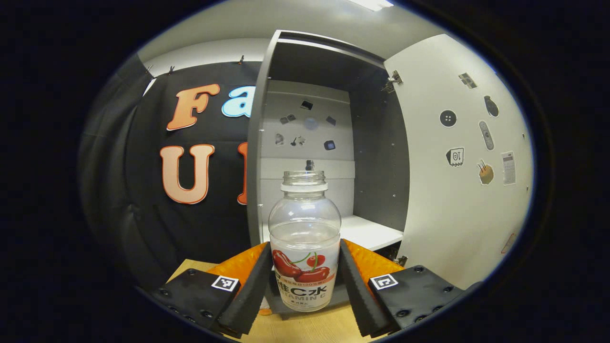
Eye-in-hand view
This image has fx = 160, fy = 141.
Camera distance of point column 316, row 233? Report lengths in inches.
4.3

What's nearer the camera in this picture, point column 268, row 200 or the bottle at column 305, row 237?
bottle at column 305, row 237

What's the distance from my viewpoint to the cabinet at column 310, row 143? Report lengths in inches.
21.2

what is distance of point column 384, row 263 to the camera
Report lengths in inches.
3.3

